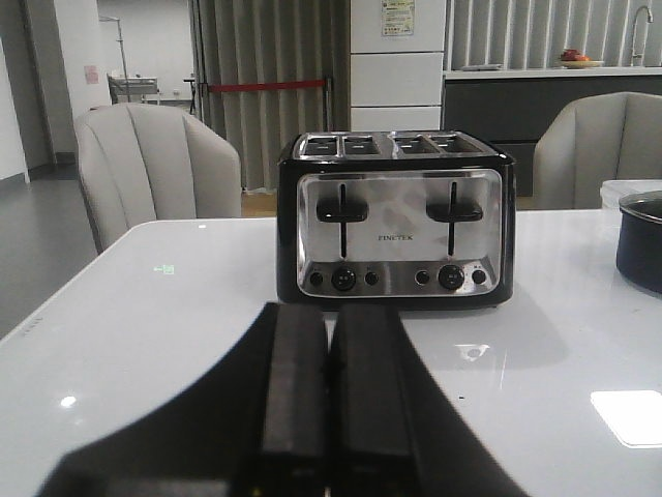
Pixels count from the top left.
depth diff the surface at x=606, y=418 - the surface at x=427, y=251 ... -5.6 inches
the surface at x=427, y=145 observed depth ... 24.9 inches
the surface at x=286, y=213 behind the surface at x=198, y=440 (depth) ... 18.1 inches
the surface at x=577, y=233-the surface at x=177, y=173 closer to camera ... The surface at x=577, y=233
